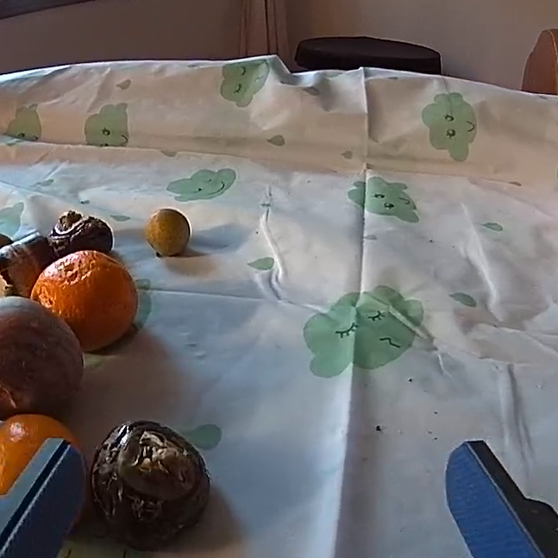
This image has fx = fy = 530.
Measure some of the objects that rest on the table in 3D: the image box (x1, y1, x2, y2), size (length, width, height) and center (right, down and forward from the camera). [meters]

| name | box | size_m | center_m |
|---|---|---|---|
| dried shiitake mushroom | [90, 421, 210, 550] | [0.032, 0.032, 0.024] | [-0.039, 0.063, 0.144] |

